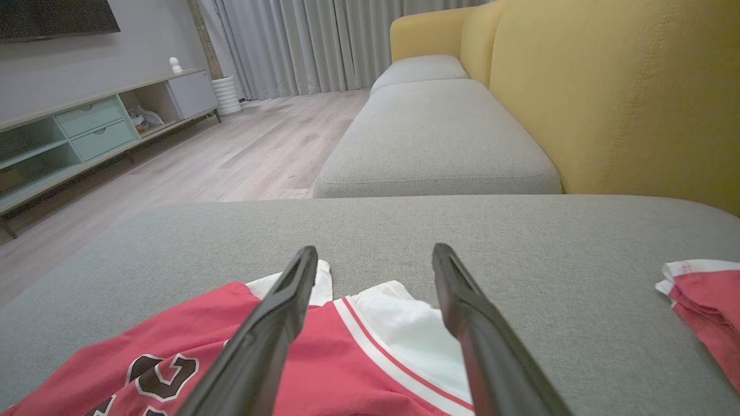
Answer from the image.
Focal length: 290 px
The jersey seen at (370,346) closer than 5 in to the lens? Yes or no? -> no
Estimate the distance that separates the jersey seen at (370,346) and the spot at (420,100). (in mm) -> Around 1049 mm.
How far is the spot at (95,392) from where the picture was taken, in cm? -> I'd estimate 22.1 cm.
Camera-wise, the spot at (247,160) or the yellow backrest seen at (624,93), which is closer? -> The yellow backrest seen at (624,93) is closer.
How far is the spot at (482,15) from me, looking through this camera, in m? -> 1.570 m.
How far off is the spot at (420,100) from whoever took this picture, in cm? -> Approximately 107.9 cm.
